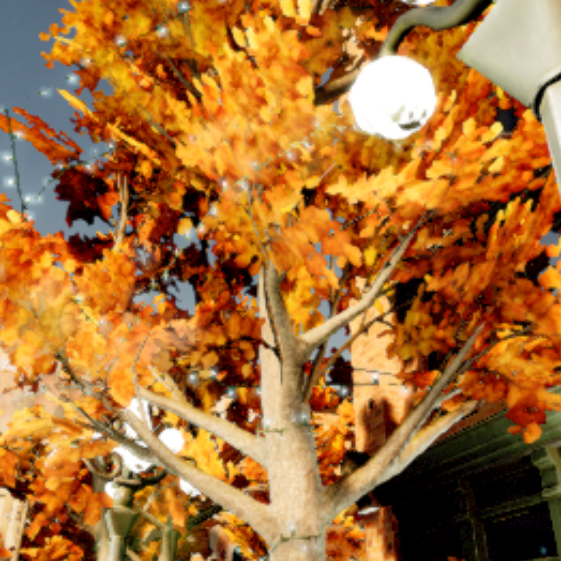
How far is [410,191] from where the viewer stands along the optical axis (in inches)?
130

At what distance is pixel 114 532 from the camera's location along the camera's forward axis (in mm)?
6084

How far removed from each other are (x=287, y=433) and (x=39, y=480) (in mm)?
5503

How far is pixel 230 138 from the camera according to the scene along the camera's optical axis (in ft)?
10.3

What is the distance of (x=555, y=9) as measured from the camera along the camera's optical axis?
4.04 ft

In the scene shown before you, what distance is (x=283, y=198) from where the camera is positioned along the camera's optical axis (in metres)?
3.29

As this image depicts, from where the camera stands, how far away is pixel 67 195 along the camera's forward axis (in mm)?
11424

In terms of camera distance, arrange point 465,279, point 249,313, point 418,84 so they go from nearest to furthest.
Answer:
point 418,84
point 465,279
point 249,313

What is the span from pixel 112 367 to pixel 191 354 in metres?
0.50

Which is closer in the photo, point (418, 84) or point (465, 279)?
point (418, 84)

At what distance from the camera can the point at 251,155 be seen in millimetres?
3074

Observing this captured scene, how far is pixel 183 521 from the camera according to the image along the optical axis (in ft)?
28.1

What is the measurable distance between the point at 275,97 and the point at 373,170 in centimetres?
136

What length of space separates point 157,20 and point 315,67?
1.14 m

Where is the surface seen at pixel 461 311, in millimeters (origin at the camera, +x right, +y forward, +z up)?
(922, 3772, -141)

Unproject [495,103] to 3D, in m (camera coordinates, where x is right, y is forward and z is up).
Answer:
(1.76, 5.87, 1.50)

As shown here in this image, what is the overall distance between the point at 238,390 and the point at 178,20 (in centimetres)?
622

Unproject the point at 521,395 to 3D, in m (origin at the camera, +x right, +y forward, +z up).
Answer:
(1.27, 3.98, -0.59)

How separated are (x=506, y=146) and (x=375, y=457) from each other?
1896mm

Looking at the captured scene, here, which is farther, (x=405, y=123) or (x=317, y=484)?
(x=317, y=484)

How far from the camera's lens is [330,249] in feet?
10.8

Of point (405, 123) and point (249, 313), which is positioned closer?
point (405, 123)

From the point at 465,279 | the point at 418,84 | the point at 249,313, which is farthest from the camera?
the point at 249,313
